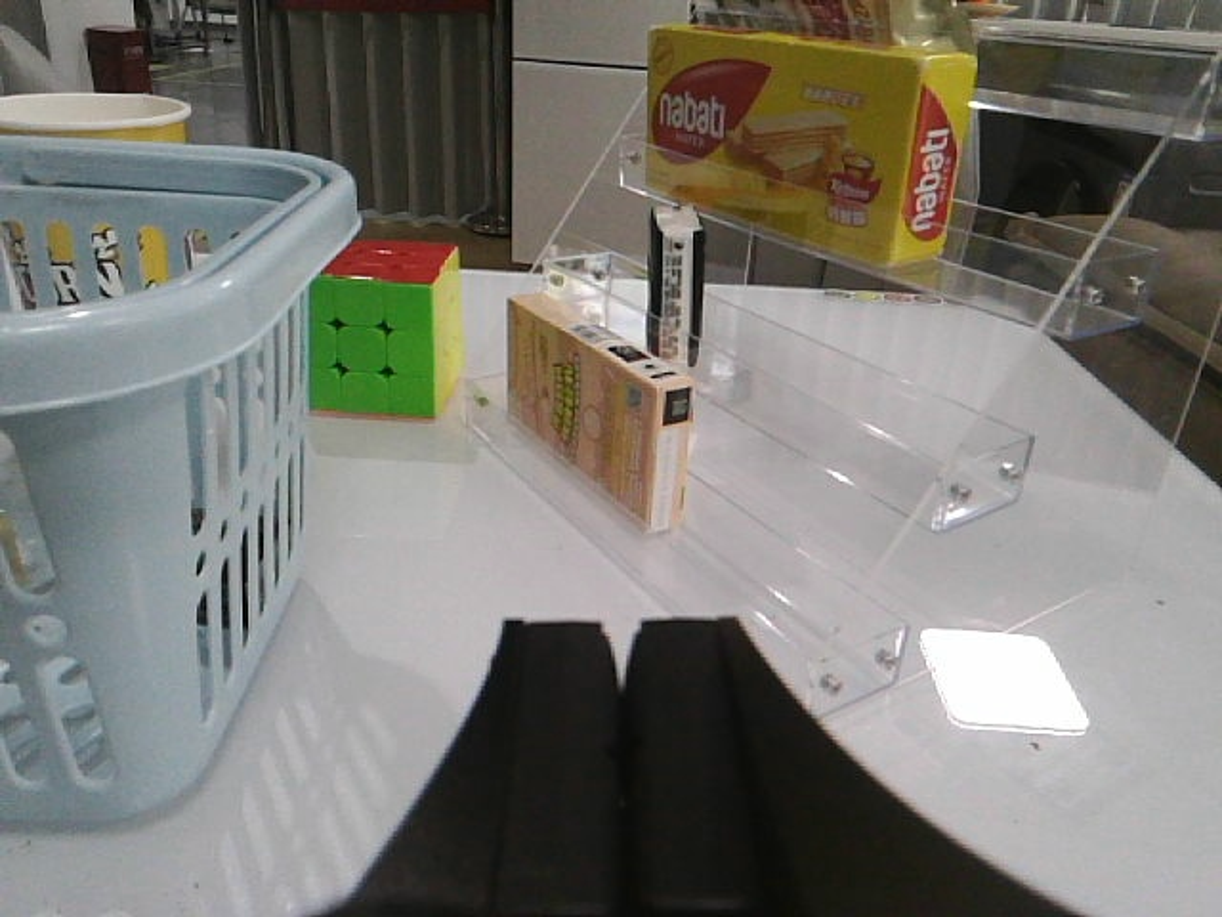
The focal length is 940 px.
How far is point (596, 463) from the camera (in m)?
0.504
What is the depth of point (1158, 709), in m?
0.390
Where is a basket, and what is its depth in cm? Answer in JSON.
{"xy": [155, 392], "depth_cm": 23.3}
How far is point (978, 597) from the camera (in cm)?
45.6
